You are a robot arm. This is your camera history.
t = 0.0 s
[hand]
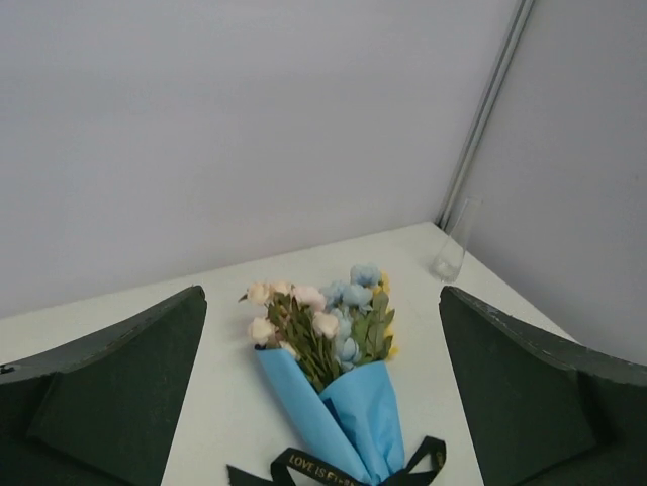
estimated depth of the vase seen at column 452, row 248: 953 millimetres.
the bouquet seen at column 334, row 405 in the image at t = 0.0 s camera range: 571 millimetres.
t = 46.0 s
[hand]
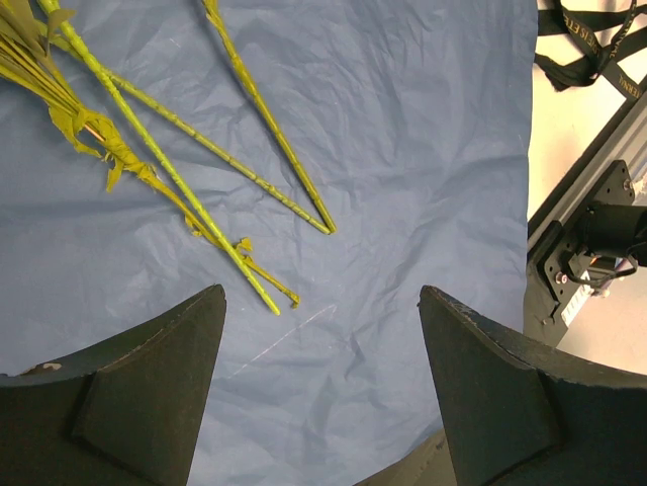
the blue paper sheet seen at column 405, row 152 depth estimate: 343 millimetres.
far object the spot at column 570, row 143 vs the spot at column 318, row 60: The spot at column 570, row 143.
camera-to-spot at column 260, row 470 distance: 316 millimetres.
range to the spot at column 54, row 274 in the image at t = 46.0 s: 231 millimetres.
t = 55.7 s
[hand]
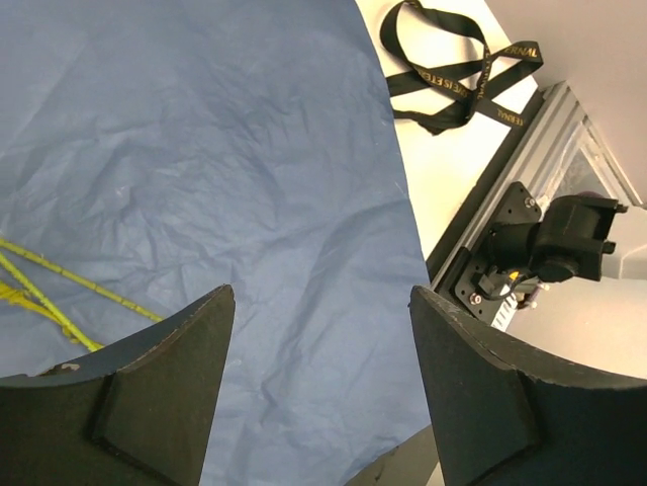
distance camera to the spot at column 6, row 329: 292 millimetres.
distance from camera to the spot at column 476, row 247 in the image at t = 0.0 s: 1101 millimetres.
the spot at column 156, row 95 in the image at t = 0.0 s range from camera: 609 millimetres.
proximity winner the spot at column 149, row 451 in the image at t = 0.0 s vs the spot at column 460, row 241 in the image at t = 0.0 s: The spot at column 149, row 451 in the image at t = 0.0 s.
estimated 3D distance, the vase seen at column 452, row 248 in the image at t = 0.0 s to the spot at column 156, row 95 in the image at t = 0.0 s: 704 millimetres.
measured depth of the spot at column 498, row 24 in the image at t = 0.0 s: 865 millimetres.
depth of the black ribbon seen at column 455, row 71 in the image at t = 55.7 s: 508 millimetres.
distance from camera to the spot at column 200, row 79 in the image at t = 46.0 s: 256 millimetres.
